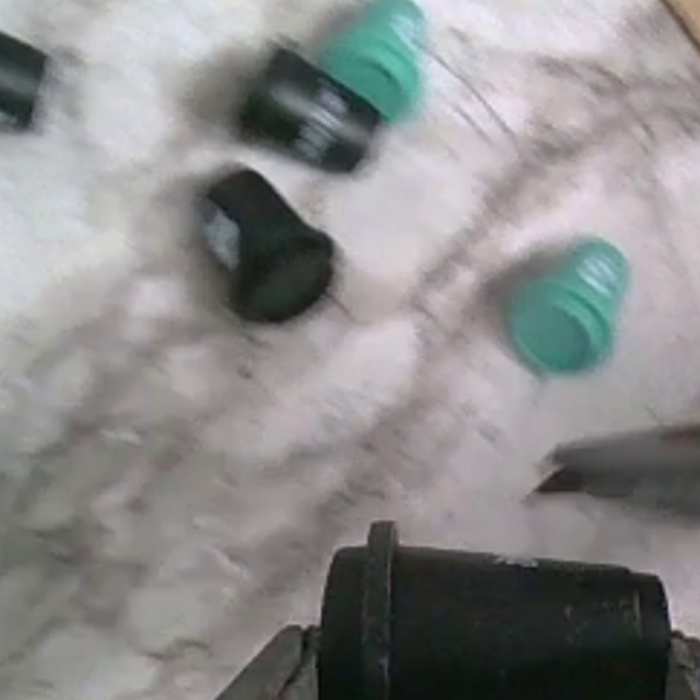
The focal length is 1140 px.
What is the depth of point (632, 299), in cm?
41.2
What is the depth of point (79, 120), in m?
0.36
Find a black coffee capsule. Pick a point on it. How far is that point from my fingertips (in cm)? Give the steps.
Where the fingertips would meet: at (469, 658), depth: about 15.0 cm
Black coffee capsule: at (276, 258), depth: about 33.0 cm
Forward = object depth - fingertip depth = 33.0 - 15.0 = 18.0 cm
Right of the fingertips: about -6.4 cm
Down from the fingertips: about -9.5 cm
Straight-line distance = sqrt(forward^2 + right^2 + down^2) = sqrt(18.0^2 + (-6.4)^2 + (-9.5)^2) = 21.3 cm
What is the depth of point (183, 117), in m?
0.37
